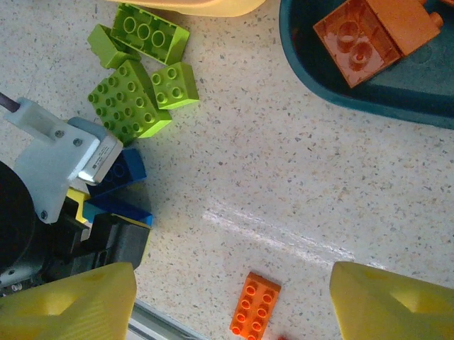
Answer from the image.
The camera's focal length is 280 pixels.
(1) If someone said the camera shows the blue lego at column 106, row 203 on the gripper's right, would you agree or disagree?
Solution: disagree
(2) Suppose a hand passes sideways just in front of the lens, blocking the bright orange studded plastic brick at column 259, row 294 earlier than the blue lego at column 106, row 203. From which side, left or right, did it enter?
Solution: right
